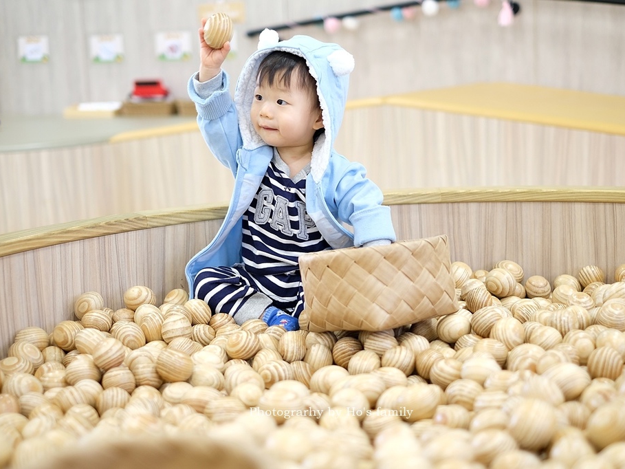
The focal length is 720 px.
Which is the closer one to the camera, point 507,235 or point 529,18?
point 507,235

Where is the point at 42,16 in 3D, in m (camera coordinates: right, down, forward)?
(-1.14, -0.92, 3.05)

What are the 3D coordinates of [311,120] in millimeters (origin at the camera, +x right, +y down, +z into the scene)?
(-1, -198, 1245)

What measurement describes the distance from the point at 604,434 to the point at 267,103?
0.74 meters

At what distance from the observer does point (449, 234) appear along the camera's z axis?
1417mm

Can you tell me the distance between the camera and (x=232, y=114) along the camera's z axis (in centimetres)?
130

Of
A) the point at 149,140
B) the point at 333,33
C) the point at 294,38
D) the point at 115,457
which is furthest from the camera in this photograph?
the point at 333,33

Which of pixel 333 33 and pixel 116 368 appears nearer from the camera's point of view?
pixel 116 368

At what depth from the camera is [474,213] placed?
141 centimetres

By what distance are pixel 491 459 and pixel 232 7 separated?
239 centimetres

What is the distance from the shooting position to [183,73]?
2902mm

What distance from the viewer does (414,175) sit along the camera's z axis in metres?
2.12

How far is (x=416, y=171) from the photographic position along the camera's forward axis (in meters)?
2.11

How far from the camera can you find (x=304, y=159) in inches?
51.5

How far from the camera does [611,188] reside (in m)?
1.37

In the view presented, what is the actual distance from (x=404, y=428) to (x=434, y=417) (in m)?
0.10

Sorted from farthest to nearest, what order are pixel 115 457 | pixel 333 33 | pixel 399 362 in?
1. pixel 333 33
2. pixel 399 362
3. pixel 115 457

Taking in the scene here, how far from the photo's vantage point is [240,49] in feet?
9.15

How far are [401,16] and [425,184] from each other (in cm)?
74

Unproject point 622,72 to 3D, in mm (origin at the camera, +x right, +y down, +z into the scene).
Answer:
(984, -514, 2254)

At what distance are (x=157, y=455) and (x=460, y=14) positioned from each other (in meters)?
2.19

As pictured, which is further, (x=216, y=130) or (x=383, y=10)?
(x=383, y=10)

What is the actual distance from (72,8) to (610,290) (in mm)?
2544
